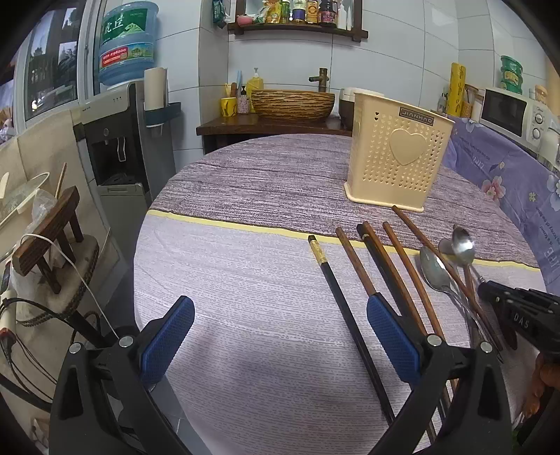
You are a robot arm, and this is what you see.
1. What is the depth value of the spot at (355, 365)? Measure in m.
I'd say 0.12 metres.
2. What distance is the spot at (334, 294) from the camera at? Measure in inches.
It's roughly 7 inches from the lens.
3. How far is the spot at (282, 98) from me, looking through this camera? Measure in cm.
72 centimetres, roughly.
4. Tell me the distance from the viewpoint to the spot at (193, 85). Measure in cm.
The camera is 71 centimetres from the spot at (193, 85).
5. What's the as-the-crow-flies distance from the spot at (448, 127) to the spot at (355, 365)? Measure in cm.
Estimated: 30 centimetres.
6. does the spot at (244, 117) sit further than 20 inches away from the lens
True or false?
true
